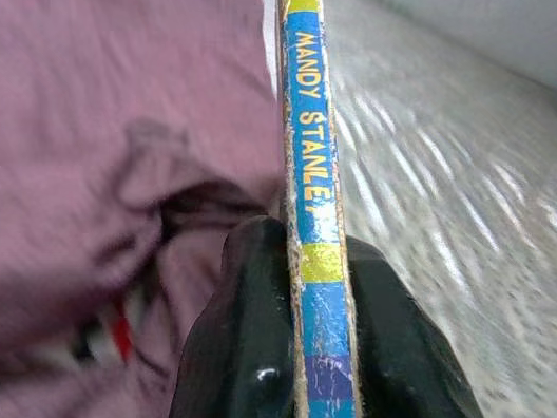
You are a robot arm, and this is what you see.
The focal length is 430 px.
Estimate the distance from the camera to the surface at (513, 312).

34.7 cm

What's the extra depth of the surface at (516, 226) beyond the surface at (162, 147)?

22.4 cm

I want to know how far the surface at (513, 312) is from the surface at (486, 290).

2.6 cm

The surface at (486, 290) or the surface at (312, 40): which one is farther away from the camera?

The surface at (486, 290)

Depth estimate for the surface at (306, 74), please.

8.4 cm

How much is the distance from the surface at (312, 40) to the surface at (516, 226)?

47.4 cm

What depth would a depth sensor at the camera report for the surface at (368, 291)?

7.0 cm

